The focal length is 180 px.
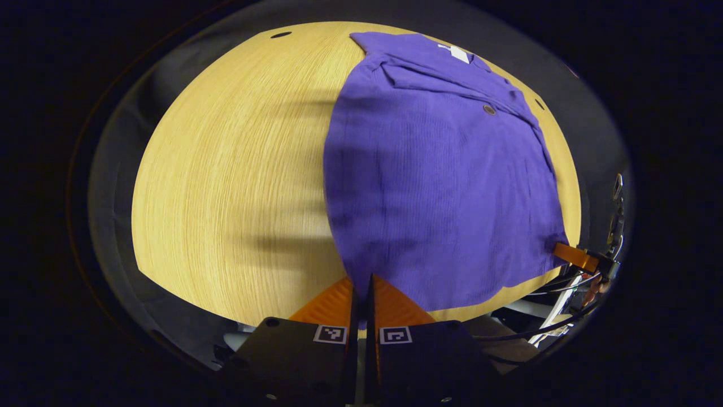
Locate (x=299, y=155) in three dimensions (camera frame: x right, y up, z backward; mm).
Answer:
(-59, 58, -159)

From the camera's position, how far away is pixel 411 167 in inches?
6.18

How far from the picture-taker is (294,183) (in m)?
0.16

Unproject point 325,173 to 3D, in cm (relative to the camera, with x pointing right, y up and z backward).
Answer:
(-3.1, 3.4, -15.3)

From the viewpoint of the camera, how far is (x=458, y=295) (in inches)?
5.88

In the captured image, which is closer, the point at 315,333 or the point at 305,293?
the point at 315,333

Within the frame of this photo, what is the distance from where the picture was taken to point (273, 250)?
14.7 cm

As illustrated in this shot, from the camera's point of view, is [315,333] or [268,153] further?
[268,153]

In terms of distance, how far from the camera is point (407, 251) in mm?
147

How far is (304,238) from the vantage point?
0.15 m

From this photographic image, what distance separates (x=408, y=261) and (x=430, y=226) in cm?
4.0

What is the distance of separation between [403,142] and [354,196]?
78mm

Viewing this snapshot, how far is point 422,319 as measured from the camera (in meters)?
0.08

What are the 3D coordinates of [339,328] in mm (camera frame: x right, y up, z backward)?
(-10, -65, -68)

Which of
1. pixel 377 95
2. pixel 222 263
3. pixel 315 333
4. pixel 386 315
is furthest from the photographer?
pixel 377 95

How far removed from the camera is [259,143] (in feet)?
0.51

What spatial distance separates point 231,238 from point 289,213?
0.07 m

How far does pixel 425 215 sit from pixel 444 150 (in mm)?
80

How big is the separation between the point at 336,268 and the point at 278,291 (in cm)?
6.5

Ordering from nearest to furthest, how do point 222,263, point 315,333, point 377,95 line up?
point 315,333, point 222,263, point 377,95

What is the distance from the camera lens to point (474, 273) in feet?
0.50

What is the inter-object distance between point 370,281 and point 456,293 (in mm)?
100
